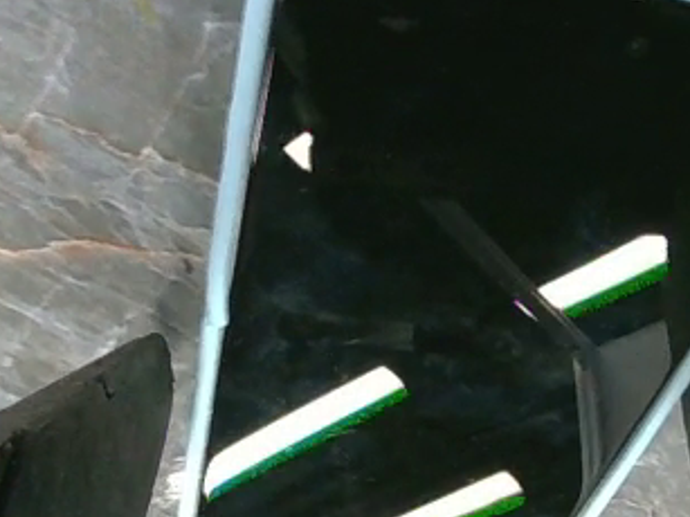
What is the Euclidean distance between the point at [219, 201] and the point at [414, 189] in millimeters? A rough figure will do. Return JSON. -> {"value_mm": 28}
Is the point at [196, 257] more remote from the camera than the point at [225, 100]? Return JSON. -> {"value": true}
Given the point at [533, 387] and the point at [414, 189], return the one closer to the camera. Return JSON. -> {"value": "point at [414, 189]"}
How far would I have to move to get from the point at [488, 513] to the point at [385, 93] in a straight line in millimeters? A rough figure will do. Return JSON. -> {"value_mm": 91}
